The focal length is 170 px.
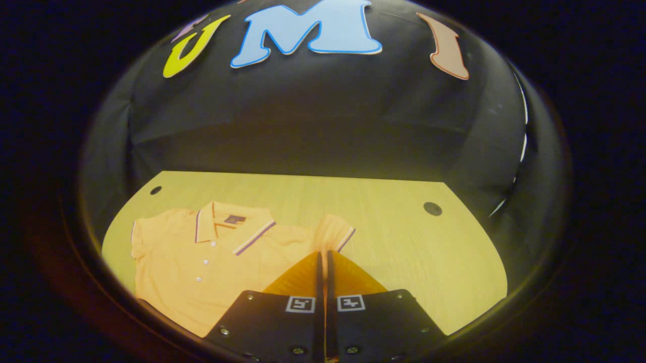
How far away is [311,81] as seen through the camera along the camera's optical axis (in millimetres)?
272

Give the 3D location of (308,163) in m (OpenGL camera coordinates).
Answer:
(-0.037, 0.067, -0.411)

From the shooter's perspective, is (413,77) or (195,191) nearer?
(413,77)

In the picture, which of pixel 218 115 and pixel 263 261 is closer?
pixel 263 261

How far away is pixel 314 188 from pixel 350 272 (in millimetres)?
299

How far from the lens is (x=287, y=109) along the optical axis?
0.314 meters

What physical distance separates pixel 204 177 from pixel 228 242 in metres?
0.303

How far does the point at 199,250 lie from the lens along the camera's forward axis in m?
0.196

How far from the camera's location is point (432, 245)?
0.230m

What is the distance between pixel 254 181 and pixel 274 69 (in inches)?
12.62

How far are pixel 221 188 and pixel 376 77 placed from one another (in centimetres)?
47.8

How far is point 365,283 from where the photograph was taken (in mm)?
84

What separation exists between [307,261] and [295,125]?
12.65 inches

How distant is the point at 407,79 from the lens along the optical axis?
24.5 centimetres

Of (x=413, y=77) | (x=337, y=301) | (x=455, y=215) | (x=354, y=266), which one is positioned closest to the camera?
(x=337, y=301)

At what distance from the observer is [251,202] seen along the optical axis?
33.3 centimetres

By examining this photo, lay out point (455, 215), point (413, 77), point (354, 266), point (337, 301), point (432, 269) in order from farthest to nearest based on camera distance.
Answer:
1. point (455, 215)
2. point (413, 77)
3. point (432, 269)
4. point (354, 266)
5. point (337, 301)

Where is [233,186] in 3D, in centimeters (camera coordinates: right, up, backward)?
(-23.5, -0.2, -37.8)

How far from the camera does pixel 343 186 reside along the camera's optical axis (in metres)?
0.401

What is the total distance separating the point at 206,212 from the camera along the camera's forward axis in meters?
0.277

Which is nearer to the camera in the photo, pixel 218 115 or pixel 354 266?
pixel 354 266

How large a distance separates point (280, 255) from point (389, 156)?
14.04 inches

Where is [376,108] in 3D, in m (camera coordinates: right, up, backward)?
(0.118, 0.195, -0.306)
